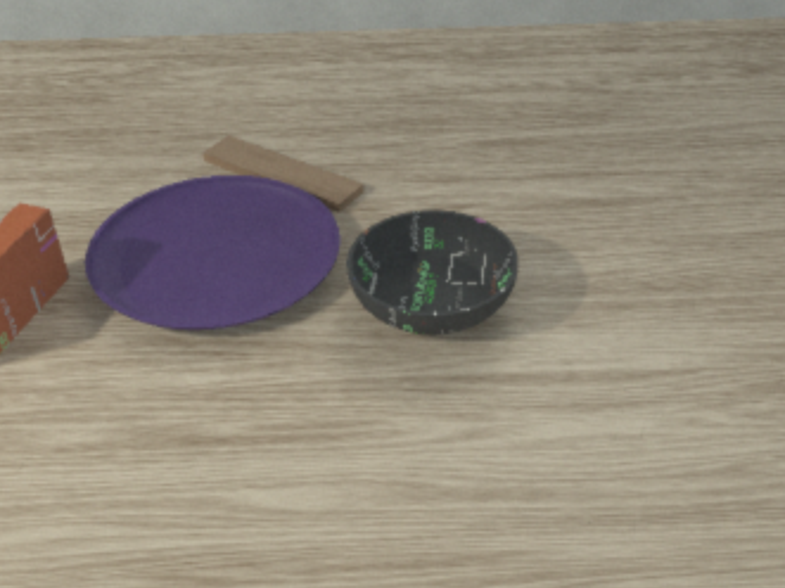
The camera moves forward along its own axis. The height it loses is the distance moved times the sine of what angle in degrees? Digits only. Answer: 39
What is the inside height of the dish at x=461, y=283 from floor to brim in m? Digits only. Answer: 0.024
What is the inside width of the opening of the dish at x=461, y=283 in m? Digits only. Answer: 0.091
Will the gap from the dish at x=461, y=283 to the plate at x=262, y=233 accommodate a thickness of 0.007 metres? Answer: yes
